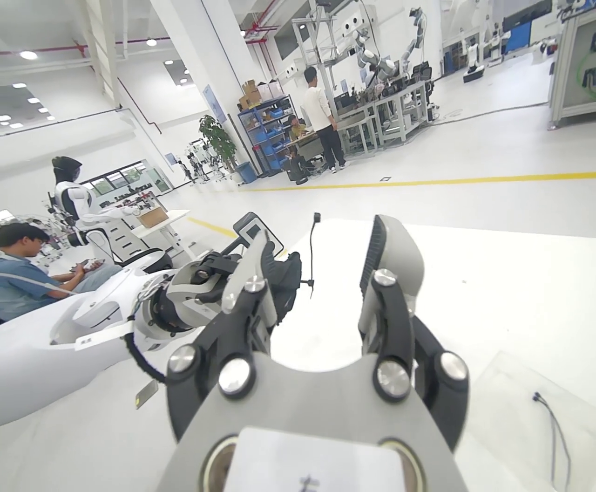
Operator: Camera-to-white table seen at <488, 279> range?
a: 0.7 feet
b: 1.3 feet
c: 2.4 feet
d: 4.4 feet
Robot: b
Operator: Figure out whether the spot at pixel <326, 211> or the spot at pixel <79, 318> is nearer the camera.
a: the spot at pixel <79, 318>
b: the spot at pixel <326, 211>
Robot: a
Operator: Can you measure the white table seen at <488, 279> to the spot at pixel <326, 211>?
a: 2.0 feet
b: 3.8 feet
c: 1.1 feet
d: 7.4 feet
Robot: d
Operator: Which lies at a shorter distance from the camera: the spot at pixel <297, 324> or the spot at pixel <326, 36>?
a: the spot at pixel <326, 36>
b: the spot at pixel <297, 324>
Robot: b
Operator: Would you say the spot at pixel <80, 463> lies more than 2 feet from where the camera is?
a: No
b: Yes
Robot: b
